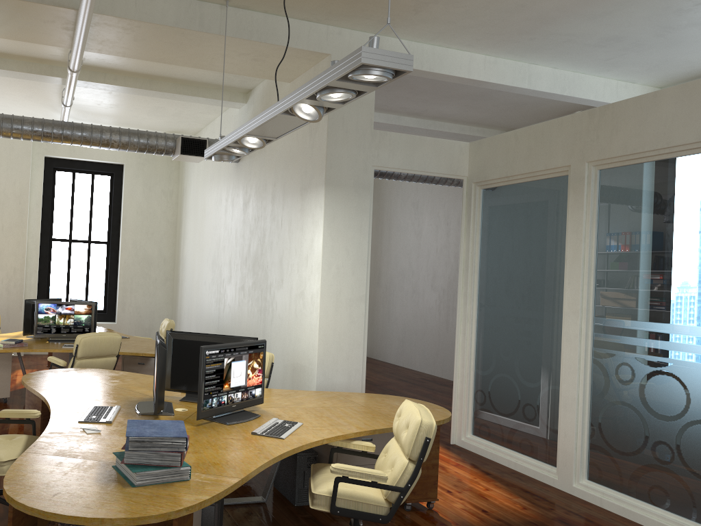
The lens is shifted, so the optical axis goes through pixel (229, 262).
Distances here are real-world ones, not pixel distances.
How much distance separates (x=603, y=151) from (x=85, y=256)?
55.3ft

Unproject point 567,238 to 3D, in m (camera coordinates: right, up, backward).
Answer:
(3.09, 0.23, -5.54)

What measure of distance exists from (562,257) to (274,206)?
3271mm

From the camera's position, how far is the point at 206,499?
2.85 metres

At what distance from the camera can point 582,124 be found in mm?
5447

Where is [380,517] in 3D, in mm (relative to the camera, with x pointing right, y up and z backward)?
(895, -1506, -3596)

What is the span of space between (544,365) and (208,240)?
5.92 metres

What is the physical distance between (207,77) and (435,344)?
6962mm

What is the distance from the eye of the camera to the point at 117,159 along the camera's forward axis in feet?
41.1

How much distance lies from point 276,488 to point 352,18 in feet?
15.0

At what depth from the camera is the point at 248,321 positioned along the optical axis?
8.35m

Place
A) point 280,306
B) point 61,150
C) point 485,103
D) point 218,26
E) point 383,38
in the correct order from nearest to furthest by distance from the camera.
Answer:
point 218,26 → point 383,38 → point 280,306 → point 485,103 → point 61,150

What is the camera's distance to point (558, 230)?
226 inches

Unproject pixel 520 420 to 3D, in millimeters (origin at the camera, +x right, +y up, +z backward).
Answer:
(2908, -1575, -6058)

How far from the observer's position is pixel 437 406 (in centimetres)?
525

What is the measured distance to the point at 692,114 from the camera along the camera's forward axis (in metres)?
4.53

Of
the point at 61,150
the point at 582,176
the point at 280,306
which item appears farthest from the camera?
the point at 61,150

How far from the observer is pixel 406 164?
6.63 metres

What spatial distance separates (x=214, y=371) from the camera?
168 inches

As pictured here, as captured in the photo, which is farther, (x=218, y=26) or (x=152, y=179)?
(x=152, y=179)

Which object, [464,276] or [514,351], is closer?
[514,351]

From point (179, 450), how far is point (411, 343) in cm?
1038
